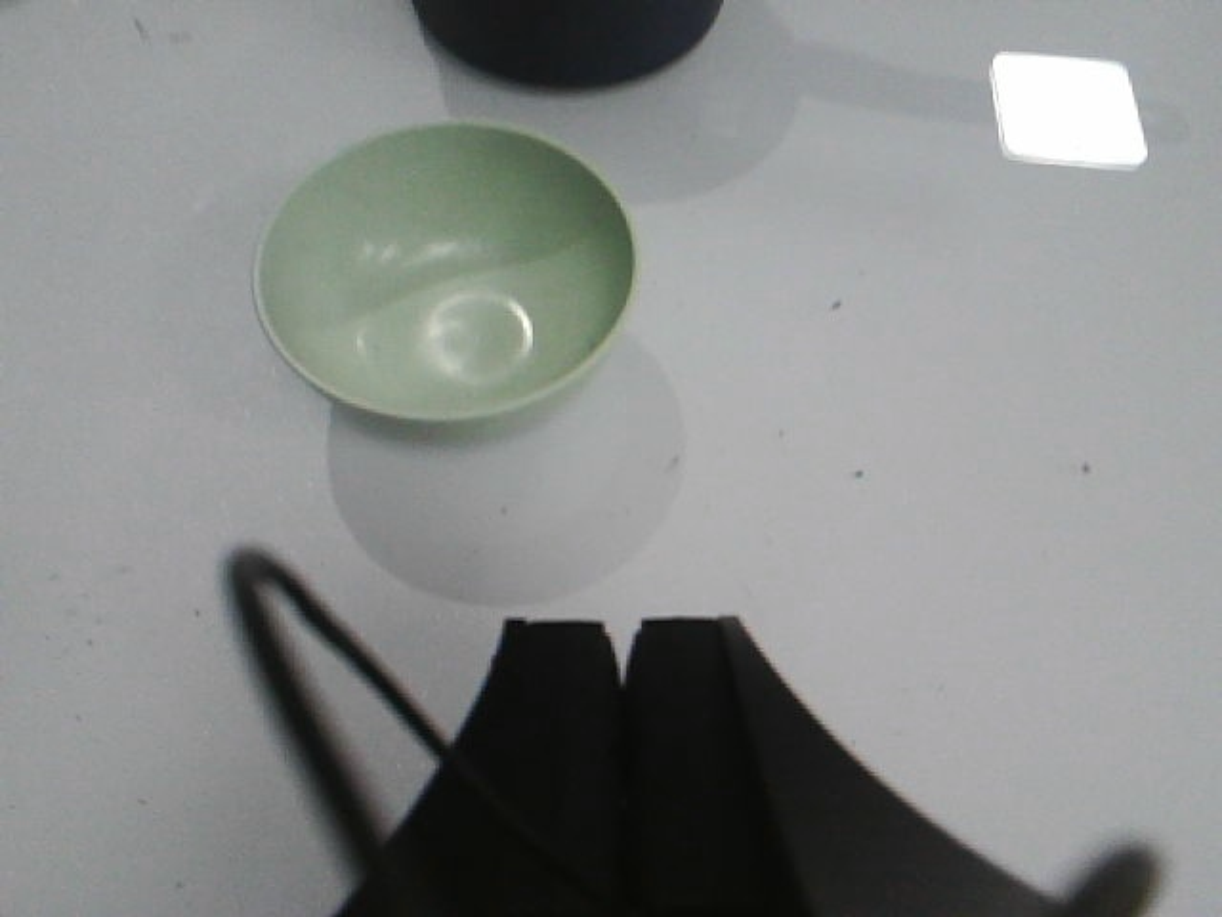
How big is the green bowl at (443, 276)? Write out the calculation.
Actual size: about 13.4 cm
Opposite edges: (254, 273), (632, 273)
Size in pixels = 632 - 254 = 378 px
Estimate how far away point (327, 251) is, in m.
0.373
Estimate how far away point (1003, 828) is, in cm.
30.2
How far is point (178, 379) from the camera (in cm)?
36.8
